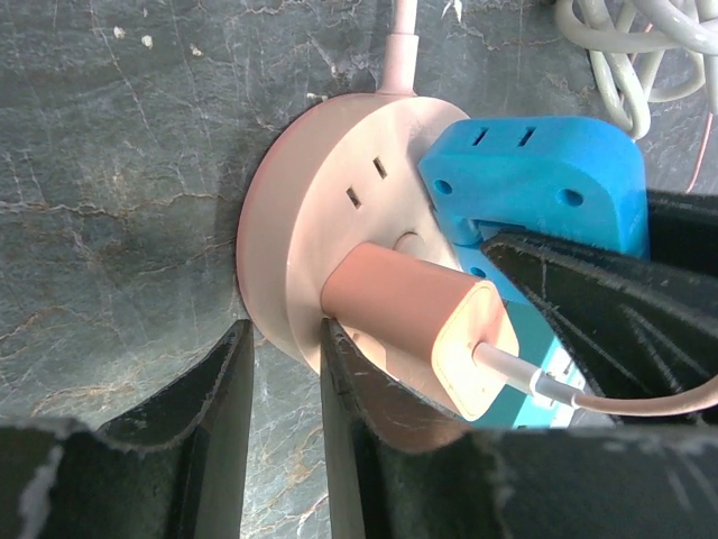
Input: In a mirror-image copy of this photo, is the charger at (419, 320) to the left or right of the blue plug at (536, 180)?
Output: Right.
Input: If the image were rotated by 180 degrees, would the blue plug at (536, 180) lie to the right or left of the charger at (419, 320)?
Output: Left.
